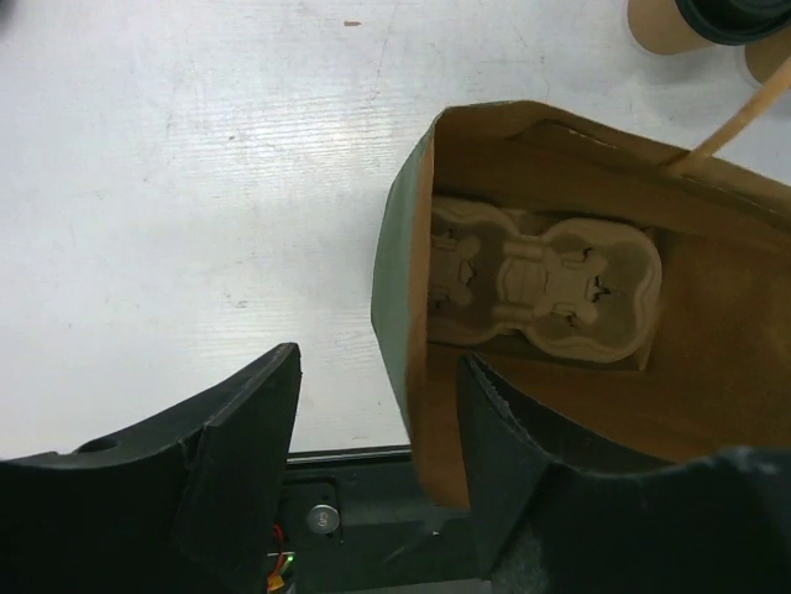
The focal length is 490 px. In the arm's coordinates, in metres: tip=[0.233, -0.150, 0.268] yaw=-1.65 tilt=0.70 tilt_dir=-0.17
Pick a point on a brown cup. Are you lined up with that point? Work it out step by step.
Brown cup: pixel (660, 30)
Where the gripper would land if it went straight down: (368, 265)
Offset right in the image ~ 0.199 m
Offset up in the image ~ 0.165 m
Image right, in the arm's axes = (cos(yaw), sin(yaw)) = (cos(-1.65), sin(-1.65)) = (-0.079, -0.997)
Image up, in the arm's axes = (-sin(yaw), cos(yaw)) = (0.997, -0.079)
Move = offset right * image right + offset up * image up = 0.199 * (-0.079, -0.997) + 0.165 * (0.997, -0.079) = (0.149, -0.211) m
New position = tip + move = (0.233, -0.150) + (0.149, -0.211) = (0.382, -0.361) m
Length of the move = sqrt(0.149**2 + (-0.211)**2) = 0.258 m
Lined up (within 0.02 m)? 0.258 >= 0.02, so no
